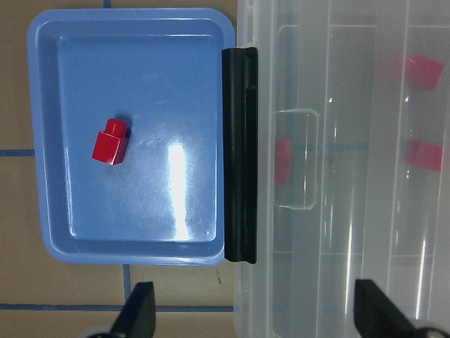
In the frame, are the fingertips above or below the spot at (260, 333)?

The fingertips appear above the spot at (260, 333) in the frame.

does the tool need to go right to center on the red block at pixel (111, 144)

No

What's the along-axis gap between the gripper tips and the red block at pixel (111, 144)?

Something like 0.266 meters.

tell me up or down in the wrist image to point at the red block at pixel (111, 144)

Head up to aim at the red block at pixel (111, 144).

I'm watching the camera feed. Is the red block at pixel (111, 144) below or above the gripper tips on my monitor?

The red block at pixel (111, 144) appears above the gripper tips in the camera image.

